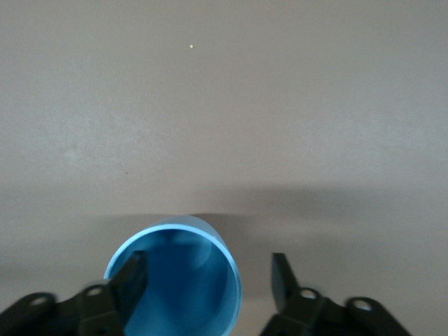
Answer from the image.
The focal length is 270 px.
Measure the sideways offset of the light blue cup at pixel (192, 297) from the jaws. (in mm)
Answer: Looks like 18 mm to the left.
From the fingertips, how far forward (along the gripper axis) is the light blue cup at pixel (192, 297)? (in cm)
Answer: Close to 5 cm.
